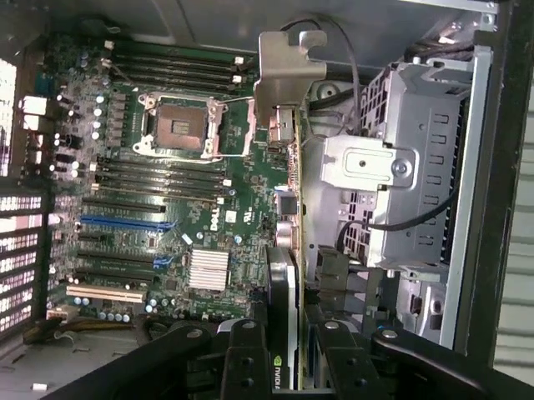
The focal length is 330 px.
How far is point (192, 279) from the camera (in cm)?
37.5
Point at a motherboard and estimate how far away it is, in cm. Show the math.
Pixel: (173, 189)
Opposite edges: (167, 47), (167, 316)
Size in the image = 316 - 47 = 269 px
True size: about 31.1 cm
Depth = focal length * true size / size in the image = 330 * 31.1 / 269 = 38.2 cm
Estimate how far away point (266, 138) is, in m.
0.380
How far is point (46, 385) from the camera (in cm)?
26.2
